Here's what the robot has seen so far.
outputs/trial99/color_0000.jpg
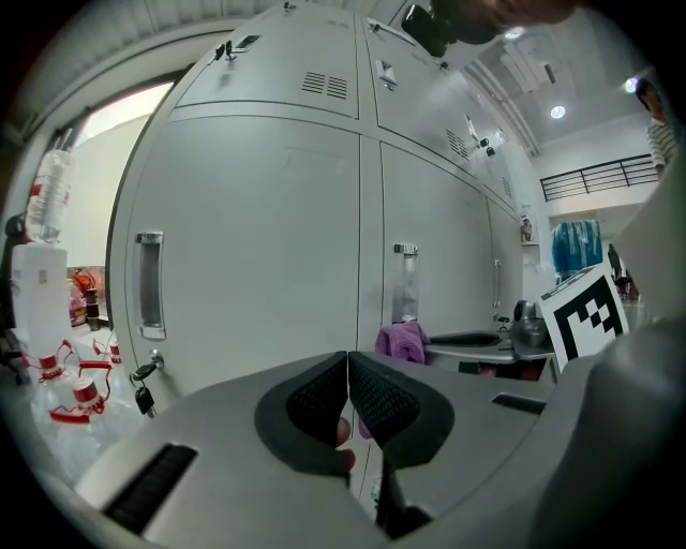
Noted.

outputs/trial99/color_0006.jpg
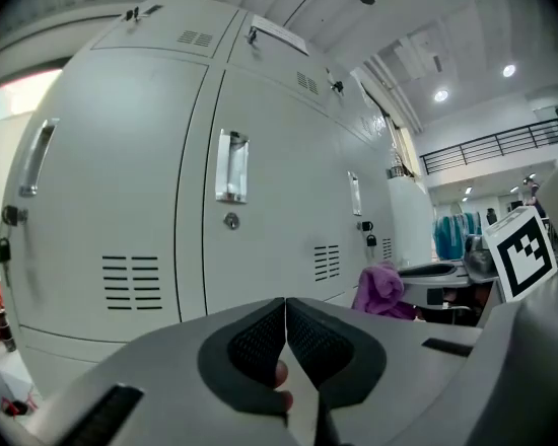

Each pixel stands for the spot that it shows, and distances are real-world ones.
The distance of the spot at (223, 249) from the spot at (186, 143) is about 137 mm.
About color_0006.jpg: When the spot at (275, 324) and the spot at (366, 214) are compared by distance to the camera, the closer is the spot at (275, 324).
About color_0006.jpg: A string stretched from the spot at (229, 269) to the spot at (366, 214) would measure 339 mm.
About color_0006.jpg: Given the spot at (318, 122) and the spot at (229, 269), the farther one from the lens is the spot at (318, 122).
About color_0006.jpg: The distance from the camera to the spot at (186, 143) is 157 mm.
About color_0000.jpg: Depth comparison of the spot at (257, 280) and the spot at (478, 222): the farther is the spot at (478, 222).
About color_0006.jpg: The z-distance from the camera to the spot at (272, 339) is 84 mm.
